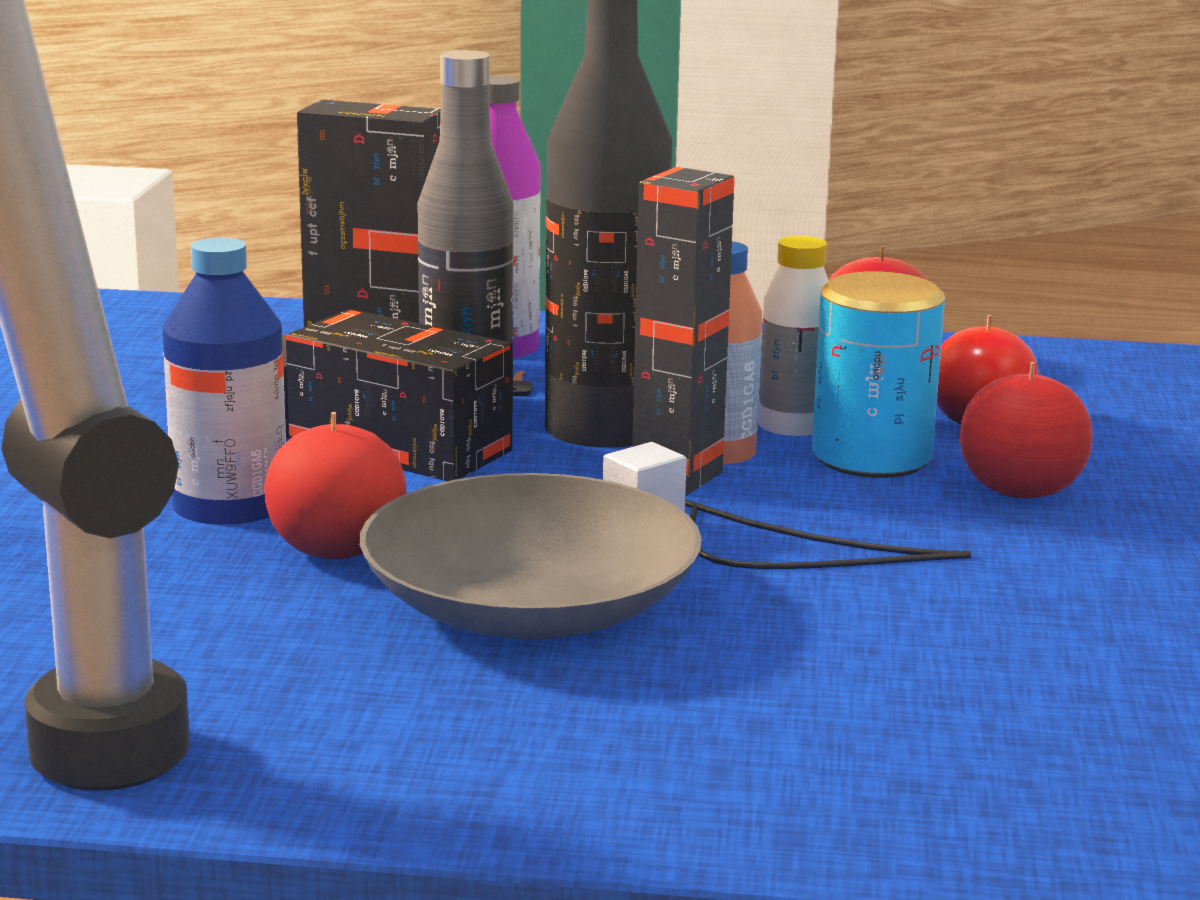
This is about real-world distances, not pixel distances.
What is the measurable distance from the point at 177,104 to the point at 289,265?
35.4 centimetres

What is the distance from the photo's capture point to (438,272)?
1345 mm

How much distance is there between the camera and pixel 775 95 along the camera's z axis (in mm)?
3189

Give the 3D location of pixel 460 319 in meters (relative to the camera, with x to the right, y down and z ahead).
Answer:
(-0.087, -0.081, 1.352)

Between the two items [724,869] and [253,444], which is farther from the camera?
[253,444]

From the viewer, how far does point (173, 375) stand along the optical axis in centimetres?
120.2

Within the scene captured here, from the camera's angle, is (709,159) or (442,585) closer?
(442,585)

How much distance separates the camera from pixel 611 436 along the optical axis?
1.345m

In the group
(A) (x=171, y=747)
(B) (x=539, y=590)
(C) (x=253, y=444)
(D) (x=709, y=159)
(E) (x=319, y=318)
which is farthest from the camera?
(D) (x=709, y=159)

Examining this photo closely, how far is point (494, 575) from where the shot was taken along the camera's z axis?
3.788 ft

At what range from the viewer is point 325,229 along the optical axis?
1.430 metres

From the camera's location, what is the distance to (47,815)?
3.032 ft

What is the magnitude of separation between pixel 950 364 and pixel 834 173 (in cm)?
297.5

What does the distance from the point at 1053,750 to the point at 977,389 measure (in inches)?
15.87

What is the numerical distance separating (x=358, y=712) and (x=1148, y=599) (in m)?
0.428

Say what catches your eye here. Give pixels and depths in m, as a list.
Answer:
- bowl [530, 553]: 1.177 m
- bottle [466, 212]: 1.328 m

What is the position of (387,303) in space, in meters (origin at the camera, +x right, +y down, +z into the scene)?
(-0.141, -0.097, 1.436)

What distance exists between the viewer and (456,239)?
1334 millimetres
